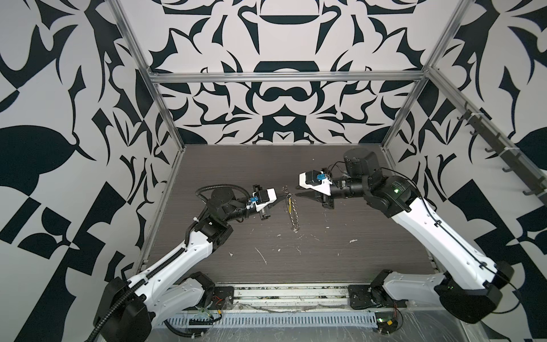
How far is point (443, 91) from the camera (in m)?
0.82
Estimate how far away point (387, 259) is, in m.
0.84
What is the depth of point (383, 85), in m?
1.00
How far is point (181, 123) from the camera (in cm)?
114.9
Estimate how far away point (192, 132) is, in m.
1.21
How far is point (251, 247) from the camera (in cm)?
87.4
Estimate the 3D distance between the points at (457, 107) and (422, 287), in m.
0.62
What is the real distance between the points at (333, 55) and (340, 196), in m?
0.64
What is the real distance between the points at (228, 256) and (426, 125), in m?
1.01
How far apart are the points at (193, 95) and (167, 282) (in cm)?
83.4
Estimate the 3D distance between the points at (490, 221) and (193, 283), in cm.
93.3
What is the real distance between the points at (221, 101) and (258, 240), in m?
0.67
